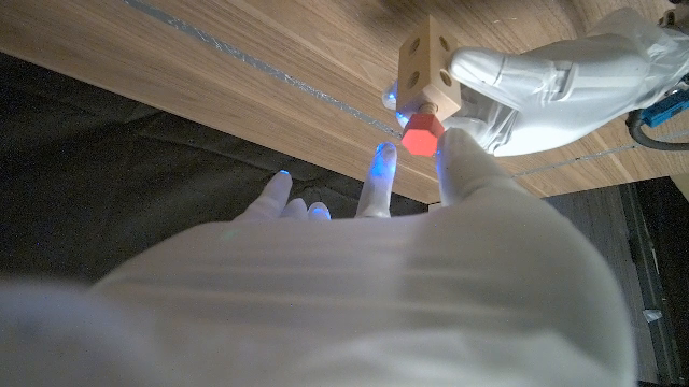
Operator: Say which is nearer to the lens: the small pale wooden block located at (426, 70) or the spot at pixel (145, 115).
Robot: small pale wooden block located at (426, 70)
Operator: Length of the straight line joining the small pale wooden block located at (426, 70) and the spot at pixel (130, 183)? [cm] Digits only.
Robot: 56.8
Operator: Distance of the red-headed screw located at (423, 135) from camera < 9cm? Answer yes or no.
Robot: No
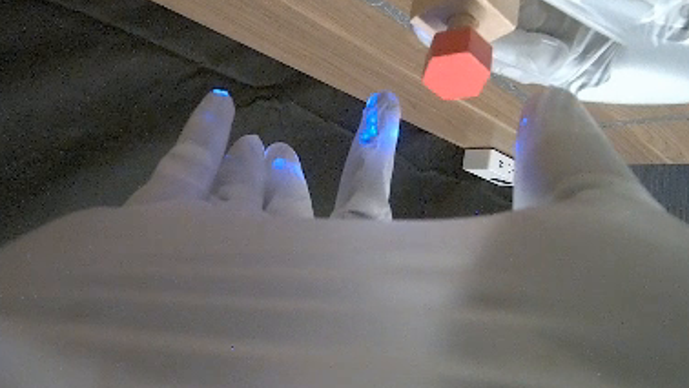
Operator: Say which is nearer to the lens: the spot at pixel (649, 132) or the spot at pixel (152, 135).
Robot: spot at pixel (152, 135)
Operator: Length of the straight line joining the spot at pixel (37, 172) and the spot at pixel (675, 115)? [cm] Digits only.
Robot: 85.7
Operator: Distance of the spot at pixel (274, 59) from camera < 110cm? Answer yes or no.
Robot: Yes
